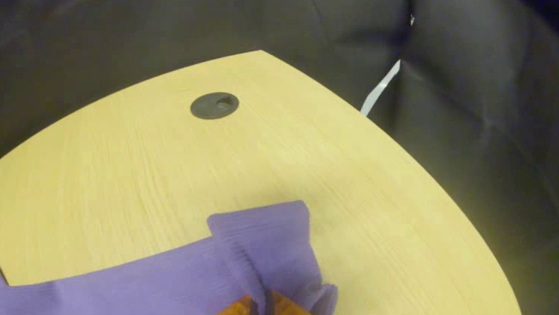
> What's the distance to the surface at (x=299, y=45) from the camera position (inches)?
17.2
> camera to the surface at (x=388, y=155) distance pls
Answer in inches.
9.5
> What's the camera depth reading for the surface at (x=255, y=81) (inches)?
12.7
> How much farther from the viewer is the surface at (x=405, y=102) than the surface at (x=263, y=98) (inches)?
6.5
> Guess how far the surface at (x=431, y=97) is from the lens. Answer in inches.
15.7
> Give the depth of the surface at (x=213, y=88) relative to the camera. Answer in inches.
12.1
